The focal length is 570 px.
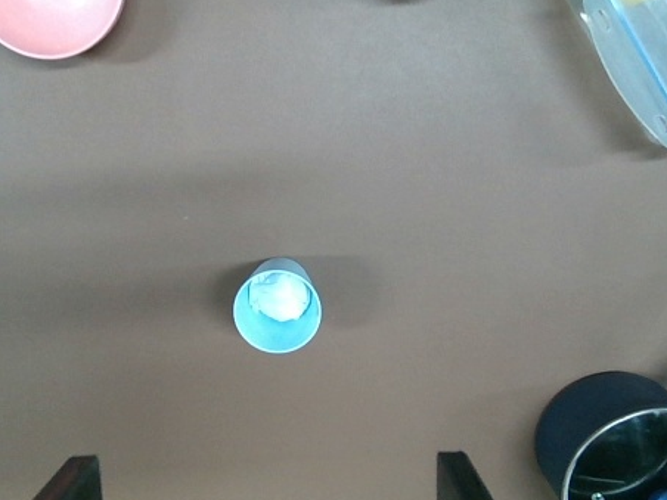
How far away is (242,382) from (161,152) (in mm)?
253

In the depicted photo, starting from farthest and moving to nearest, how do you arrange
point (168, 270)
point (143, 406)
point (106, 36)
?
point (143, 406), point (168, 270), point (106, 36)

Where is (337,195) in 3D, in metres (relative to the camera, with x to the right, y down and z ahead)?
(0.003, -0.053, 0.558)

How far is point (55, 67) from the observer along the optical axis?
0.516m

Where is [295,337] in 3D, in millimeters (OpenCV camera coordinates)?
(-35, 81, 528)

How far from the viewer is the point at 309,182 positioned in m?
0.553

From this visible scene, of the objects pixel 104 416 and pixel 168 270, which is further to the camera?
pixel 104 416

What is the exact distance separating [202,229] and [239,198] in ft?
0.160

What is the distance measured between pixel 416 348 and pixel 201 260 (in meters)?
0.241

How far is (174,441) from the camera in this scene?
24.38 inches

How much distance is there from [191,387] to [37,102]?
322 millimetres

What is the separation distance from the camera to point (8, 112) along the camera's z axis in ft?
1.720

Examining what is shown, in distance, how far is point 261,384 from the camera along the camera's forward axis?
23.86 inches

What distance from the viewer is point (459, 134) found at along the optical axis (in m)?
0.547

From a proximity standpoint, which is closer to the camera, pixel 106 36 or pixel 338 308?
pixel 106 36

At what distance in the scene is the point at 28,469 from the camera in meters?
0.622

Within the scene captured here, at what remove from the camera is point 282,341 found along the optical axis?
52.7cm

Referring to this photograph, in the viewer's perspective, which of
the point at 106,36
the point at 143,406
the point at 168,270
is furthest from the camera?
the point at 143,406

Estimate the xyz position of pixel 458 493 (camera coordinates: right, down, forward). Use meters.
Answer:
(0.027, 0.054, 0.127)

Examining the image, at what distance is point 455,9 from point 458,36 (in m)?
0.023

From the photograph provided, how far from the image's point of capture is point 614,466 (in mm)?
606

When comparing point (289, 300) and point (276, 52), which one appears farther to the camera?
point (289, 300)

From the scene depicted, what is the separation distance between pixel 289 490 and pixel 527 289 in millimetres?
342
